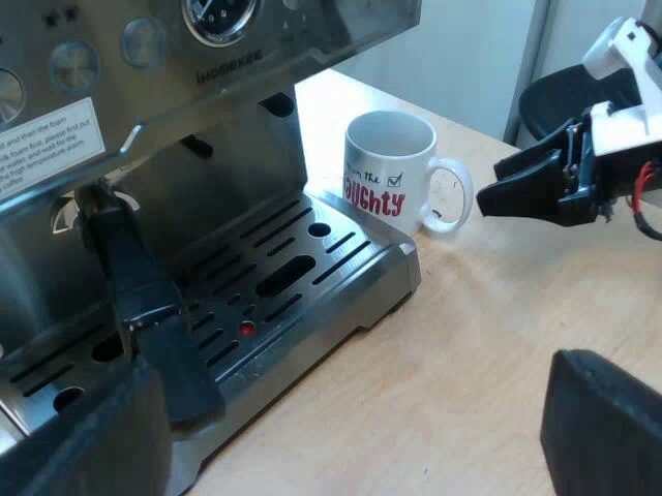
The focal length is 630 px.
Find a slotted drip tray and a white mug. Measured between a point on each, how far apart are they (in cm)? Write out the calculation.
Slotted drip tray: pixel (251, 279), depth ≈ 45.9 cm
White mug: pixel (391, 162), depth ≈ 51.6 cm
Offset in the image plane ≈ 14.3 cm
Depth offset = 51.6 - 45.9 = 5.7 cm
Straight-line distance = √(offset in the image plane² + depth offset²) = √(14.3² + 5.7²) = 15.4 cm
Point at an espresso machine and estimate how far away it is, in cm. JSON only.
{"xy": [141, 328], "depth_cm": 23.7}
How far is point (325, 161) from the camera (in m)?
0.675
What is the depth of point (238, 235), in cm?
49.6
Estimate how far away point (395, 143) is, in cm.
58.7
